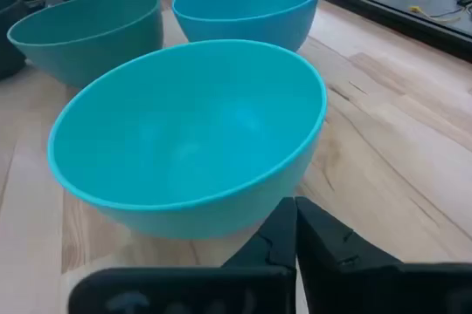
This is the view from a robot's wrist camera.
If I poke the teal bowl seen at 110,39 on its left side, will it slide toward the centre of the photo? Yes.
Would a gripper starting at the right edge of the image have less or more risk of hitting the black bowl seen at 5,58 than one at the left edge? Less.
